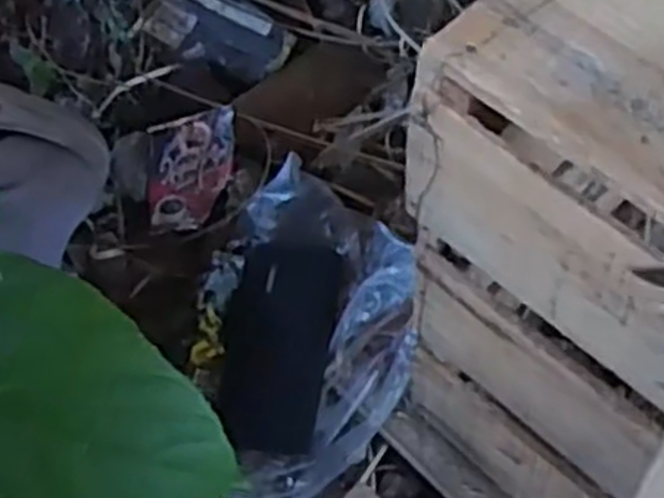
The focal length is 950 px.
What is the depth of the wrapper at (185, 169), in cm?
81.0
